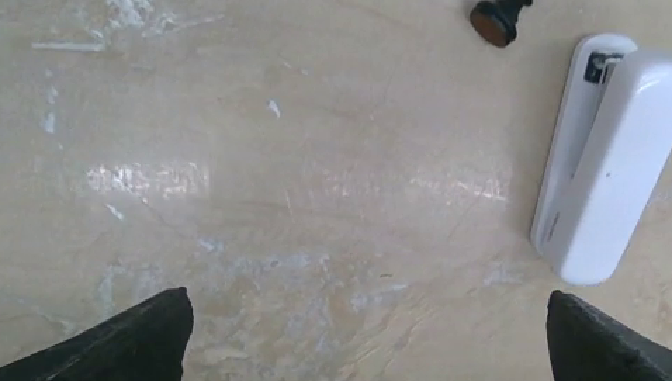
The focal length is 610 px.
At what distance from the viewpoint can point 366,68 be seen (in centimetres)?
25.5

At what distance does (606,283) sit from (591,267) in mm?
58

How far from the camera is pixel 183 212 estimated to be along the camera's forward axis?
0.893ft

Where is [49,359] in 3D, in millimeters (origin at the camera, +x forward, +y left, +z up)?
(102, 46, -27)

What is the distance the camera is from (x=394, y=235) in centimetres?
28.2

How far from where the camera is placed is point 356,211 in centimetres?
27.7

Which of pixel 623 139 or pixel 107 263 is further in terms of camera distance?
pixel 107 263

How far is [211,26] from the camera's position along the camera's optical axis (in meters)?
0.25

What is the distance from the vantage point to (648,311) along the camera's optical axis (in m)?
0.30

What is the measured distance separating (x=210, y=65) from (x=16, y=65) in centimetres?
7.3

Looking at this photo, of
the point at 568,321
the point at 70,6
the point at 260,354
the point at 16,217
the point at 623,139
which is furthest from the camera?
the point at 260,354

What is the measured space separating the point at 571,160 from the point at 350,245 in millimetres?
108

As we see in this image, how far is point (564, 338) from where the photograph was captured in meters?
0.13

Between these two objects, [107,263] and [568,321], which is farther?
[107,263]

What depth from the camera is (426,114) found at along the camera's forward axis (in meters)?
0.26

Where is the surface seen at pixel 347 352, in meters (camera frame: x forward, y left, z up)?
(0.302, -0.007, -0.081)

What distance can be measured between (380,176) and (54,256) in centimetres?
14.7

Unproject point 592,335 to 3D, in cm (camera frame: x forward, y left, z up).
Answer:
(11.0, -4.9, -2.8)

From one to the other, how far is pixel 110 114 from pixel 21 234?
67 millimetres

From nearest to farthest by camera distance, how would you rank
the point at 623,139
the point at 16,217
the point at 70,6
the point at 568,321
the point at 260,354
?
1. the point at 568,321
2. the point at 623,139
3. the point at 70,6
4. the point at 16,217
5. the point at 260,354

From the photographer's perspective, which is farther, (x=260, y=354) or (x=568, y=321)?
(x=260, y=354)

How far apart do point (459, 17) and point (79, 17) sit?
0.15 m

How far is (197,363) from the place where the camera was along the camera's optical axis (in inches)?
11.77
